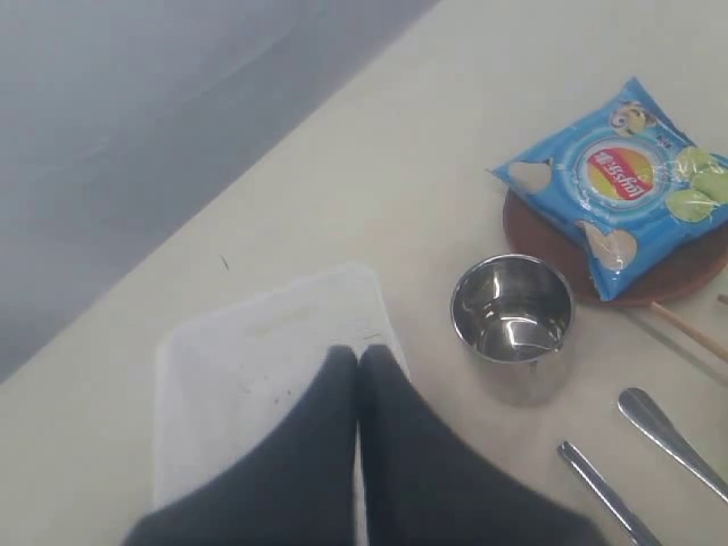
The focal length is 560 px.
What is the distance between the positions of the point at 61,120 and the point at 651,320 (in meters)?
0.489

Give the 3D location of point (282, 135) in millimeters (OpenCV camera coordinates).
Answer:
(-82, -115, 578)

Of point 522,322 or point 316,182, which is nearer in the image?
point 522,322

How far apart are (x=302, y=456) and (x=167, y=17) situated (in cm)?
51.1

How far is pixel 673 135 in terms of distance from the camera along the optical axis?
371 mm

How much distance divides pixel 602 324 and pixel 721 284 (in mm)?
76

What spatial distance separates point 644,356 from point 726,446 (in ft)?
0.205

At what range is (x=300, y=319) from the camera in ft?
1.282

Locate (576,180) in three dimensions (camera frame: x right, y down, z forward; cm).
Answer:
(14.3, -4.5, 37.7)

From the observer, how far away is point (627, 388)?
34.0 centimetres

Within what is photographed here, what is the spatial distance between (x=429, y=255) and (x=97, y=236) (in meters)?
0.344

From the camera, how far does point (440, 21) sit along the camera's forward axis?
58.7cm

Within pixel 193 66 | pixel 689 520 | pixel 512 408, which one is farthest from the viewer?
pixel 193 66

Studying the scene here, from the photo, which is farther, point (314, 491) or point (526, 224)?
point (526, 224)

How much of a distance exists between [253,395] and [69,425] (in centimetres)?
17.8

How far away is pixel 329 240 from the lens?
1.563 ft

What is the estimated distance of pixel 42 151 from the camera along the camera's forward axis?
1.626 ft

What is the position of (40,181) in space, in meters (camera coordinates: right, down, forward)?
(-0.289, -0.060, 0.508)

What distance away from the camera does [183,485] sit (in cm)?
31.7

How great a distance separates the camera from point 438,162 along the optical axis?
0.486 meters

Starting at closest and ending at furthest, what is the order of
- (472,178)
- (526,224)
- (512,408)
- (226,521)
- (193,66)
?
(226,521) → (512,408) → (526,224) → (472,178) → (193,66)

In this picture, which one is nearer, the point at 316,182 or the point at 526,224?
the point at 526,224

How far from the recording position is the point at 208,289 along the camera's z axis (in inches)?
19.29
